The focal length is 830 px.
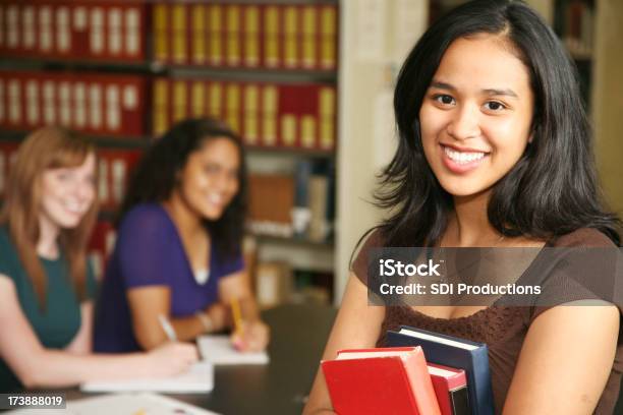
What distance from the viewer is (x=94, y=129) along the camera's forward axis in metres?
4.23

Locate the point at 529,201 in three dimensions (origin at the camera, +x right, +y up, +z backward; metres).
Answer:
(0.29, 0.01, -1.11)

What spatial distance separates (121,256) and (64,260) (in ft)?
0.60

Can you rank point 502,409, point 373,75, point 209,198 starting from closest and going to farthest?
point 502,409, point 209,198, point 373,75

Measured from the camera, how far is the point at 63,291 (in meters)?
2.20

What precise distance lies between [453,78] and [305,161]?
9.88ft

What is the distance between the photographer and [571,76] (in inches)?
43.4

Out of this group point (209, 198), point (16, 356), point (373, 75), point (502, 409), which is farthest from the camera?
point (373, 75)

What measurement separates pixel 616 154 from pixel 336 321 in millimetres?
2879

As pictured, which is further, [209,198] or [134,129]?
[134,129]

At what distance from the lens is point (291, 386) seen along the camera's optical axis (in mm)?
1798

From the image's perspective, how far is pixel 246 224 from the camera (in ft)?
8.91

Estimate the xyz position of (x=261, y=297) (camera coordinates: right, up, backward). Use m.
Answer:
(-0.25, -0.45, -4.14)

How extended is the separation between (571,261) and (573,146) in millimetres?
162

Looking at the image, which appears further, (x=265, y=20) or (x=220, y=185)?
(x=265, y=20)

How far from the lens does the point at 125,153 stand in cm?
416

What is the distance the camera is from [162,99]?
163 inches

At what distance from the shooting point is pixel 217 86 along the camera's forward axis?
4051 mm

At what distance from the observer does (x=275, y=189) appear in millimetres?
4059

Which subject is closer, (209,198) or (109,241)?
(209,198)

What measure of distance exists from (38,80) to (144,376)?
2837 mm

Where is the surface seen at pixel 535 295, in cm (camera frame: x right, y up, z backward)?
(29, -11, -107)

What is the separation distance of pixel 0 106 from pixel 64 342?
2473 millimetres
